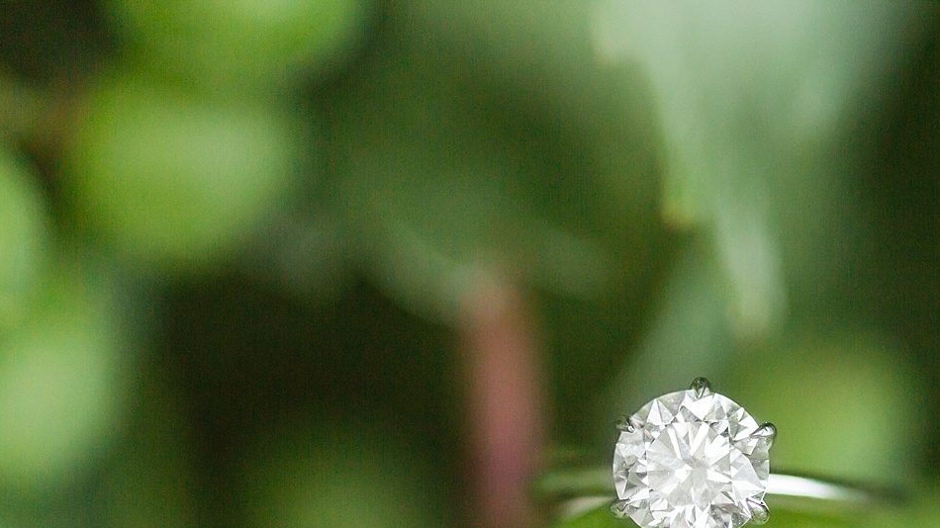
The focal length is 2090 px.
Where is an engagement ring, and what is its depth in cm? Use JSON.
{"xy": [698, 474], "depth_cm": 9.7}
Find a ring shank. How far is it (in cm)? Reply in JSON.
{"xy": [778, 491], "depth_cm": 10.5}
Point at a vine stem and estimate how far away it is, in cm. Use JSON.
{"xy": [492, 502], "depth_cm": 11.7}
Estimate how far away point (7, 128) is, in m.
0.11
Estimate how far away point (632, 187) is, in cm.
12.8
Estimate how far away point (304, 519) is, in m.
0.13
